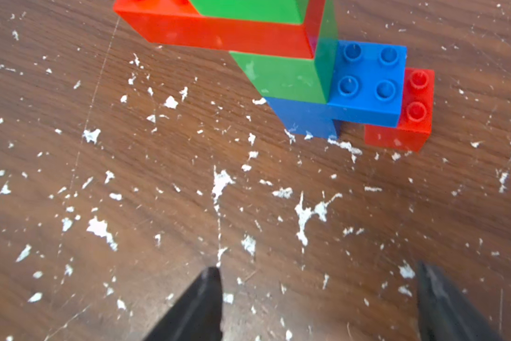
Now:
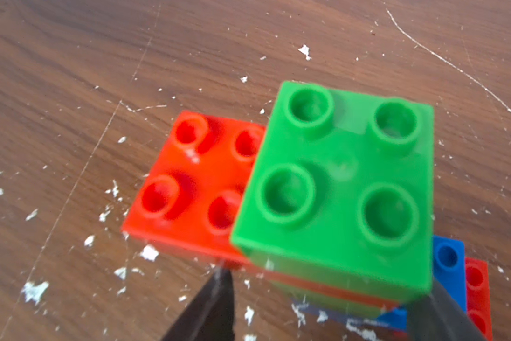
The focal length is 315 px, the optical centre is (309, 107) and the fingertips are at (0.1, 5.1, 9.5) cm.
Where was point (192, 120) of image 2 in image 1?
out of view
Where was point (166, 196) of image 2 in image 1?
out of view
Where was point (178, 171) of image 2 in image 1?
out of view
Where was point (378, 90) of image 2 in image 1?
out of view
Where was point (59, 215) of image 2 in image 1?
[98, 83]
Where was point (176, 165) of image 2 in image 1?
out of view
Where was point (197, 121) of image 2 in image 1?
out of view
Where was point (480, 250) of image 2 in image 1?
[445, 78]
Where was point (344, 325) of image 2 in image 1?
[326, 140]
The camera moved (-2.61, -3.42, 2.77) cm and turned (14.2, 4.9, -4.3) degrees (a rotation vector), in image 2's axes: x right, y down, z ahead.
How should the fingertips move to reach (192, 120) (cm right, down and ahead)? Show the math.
In image 1: out of view, so can't triangulate
Depth ≈ 8.0 cm
Right of the camera = (x − centre x) × depth ÷ focal length = (192 − 309) × 8.0 ÷ 315 = -3.0 cm
Down from the camera = (y − centre y) × depth ÷ focal length = (120 − 107) × 8.0 ÷ 315 = 0.3 cm
From the fingertips = (right, down, depth) − fingertips = (-3.0, 0.3, 8.0) − (0.1, 5.1, 9.5) = (-3.1, -4.8, -1.5) cm
Between the fingers? no
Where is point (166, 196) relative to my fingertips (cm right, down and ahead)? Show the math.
In image 1: out of view, so can't triangulate
Depth ≈ 7.5 cm
Right of the camera = (x − centre x) × depth ÷ focal length = (166 − 309) × 7.5 ÷ 315 = -3.4 cm
Down from the camera = (y − centre y) × depth ÷ focal length = (196 − 107) × 7.5 ÷ 315 = 2.1 cm
From the fingertips = (right, down, depth) − fingertips = (-3.4, 2.1, 7.5) − (0.1, 5.1, 9.5) = (-3.5, -3.0, -2.0) cm
Between the fingers? no
